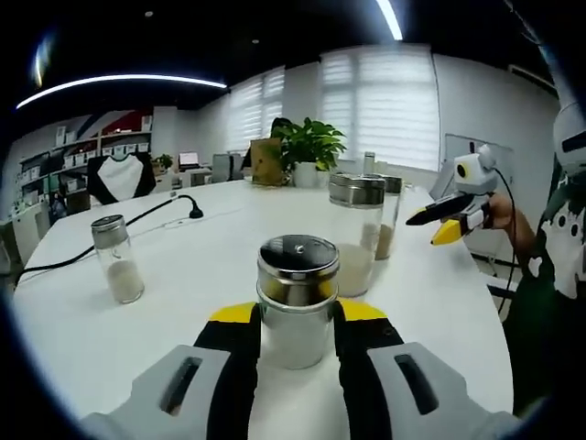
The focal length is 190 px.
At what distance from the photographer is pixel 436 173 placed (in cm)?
179.9

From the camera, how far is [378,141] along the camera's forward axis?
212.8cm

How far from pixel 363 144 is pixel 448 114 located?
4.024ft

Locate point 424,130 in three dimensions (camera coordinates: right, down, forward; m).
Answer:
(1.481, -1.031, 1.762)

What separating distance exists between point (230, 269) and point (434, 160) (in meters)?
2.401

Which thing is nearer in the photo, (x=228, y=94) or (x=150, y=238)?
(x=150, y=238)

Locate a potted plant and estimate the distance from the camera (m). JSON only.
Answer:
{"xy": [307, 147], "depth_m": 0.895}

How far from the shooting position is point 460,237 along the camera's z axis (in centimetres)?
19.3

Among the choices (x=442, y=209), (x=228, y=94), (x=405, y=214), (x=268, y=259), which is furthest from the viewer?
(x=228, y=94)

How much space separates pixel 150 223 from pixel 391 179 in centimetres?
50.8

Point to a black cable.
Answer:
(138, 215)

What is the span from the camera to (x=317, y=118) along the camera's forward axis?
98.11 inches

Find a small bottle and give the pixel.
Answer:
[117, 258]

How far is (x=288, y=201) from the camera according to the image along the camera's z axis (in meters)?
0.644

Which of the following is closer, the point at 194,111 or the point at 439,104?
the point at 439,104

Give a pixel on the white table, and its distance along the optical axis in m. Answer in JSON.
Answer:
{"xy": [205, 234], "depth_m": 0.337}

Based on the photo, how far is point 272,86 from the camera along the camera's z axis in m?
2.821

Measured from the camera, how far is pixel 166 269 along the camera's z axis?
0.209m

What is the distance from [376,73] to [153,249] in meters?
2.811

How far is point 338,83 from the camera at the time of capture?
219.1 cm

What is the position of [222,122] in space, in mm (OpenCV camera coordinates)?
(-1754, -2168, 3757)

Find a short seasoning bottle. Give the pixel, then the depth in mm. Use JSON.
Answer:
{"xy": [296, 284], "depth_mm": 84}
